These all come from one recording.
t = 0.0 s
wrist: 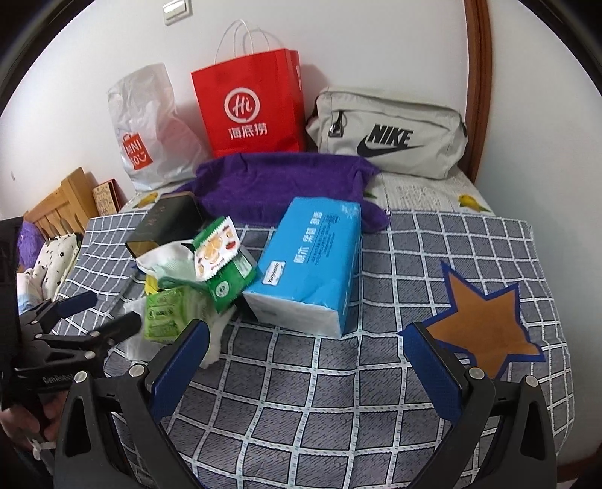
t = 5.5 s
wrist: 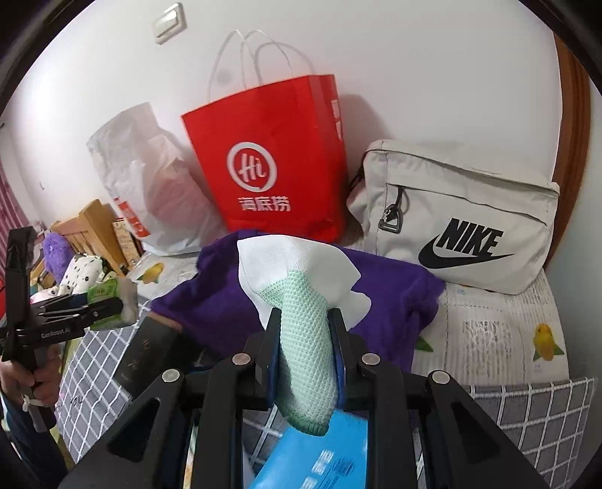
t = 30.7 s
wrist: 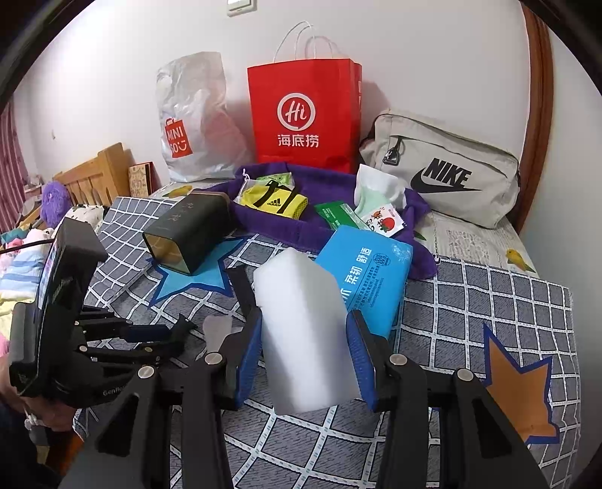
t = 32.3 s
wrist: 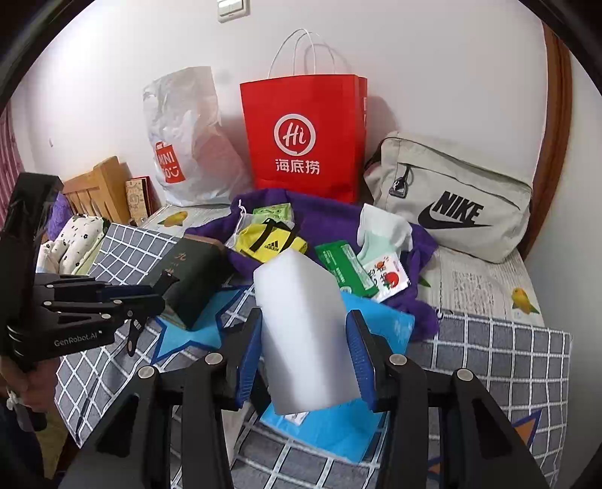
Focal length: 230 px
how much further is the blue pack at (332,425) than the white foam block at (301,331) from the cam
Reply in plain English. 3 cm, approximately.
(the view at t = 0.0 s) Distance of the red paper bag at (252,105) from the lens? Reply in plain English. It's roughly 42 cm from the lens.
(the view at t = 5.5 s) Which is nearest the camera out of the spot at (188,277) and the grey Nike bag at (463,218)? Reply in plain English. The grey Nike bag at (463,218) is the nearer one.
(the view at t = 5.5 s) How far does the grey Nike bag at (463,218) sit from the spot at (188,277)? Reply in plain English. It's about 47 cm.
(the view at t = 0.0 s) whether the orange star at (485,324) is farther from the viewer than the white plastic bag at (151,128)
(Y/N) N
